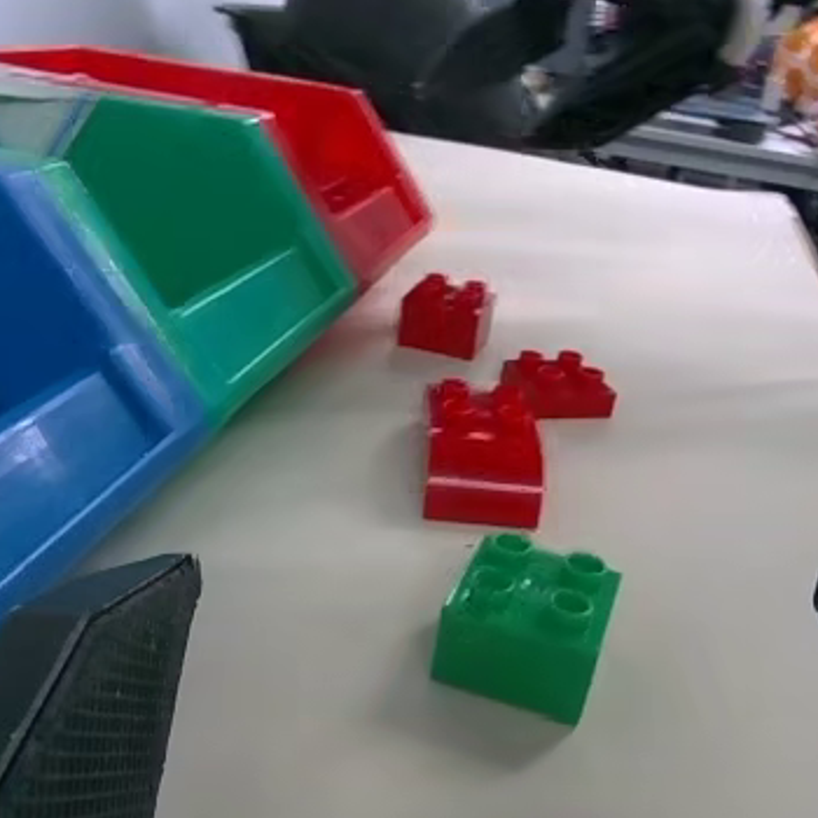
As the frame is displayed, does the green block @ (527, 613) sit down or up from the red block @ (564, 389)?
a: down b: up
Answer: a
Depth from the camera, the red block @ (564, 389) as reference: is the green block @ (527, 613) closer or farther?
a: closer b: farther
Answer: a
For the red block @ (564, 389) to end up horizontally centred in the image, which way sideways does it need to move?
a: right b: left
Answer: b
Is a finger opening of 2 centimetres wide enough for the green block @ (527, 613)?
a: No b: Yes
Answer: a
